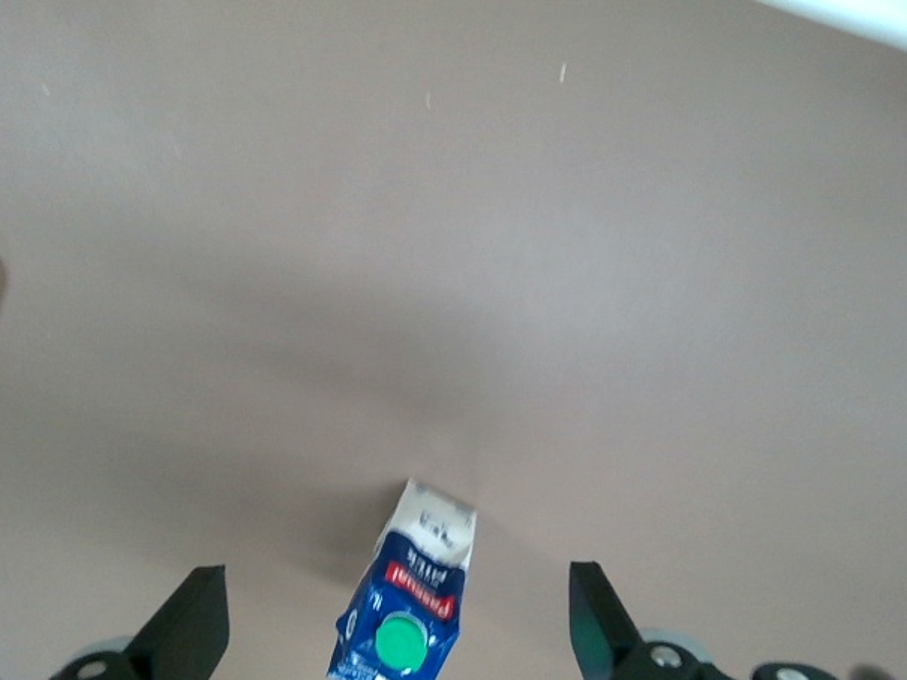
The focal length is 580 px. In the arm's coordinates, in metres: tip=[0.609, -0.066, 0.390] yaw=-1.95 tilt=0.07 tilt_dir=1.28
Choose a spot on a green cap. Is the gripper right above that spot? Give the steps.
Green cap: at (401, 635)
Spot straight below the gripper: (452, 374)
Offset right in the image: about -0.028 m
Offset up in the image: about -0.150 m
Image right, in the arm's axes = (cos(yaw), sin(yaw)) = (cos(-1.95), sin(-1.95)) = (-0.370, -0.929)
Image up, in the arm's axes = (-sin(yaw), cos(yaw)) = (0.929, -0.370)
Move = offset right * image right + offset up * image up = -0.028 * (-0.370, -0.929) + (-0.150) * (0.929, -0.370) = (-0.129, 0.082) m
Target = tip + move = (0.609, -0.066) + (-0.129, 0.082) = (0.480, 0.016) m
Distance to move = sqrt((-0.129)^2 + 0.082^2) = 0.153 m
Lined up (within 0.02 m)? 0.153 >= 0.02, so no
